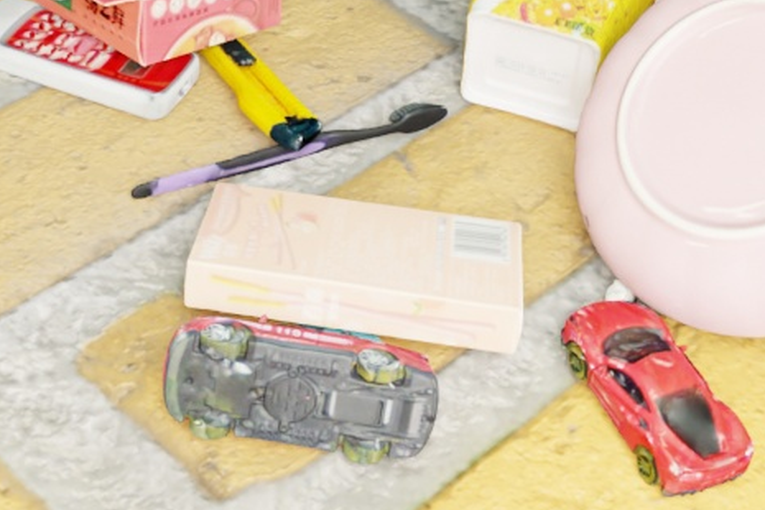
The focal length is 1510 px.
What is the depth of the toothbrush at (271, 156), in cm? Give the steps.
Edges: (133, 188), (446, 110)
Real span across the line of sight: about 17.5 cm
Span in pixels = sqrt((446 - 133)^2 + (188 - 110)^2) = 323 px
Depth = focal length * real span / span in pixels = 1510 * 17.5 / 323 = 81.8 cm
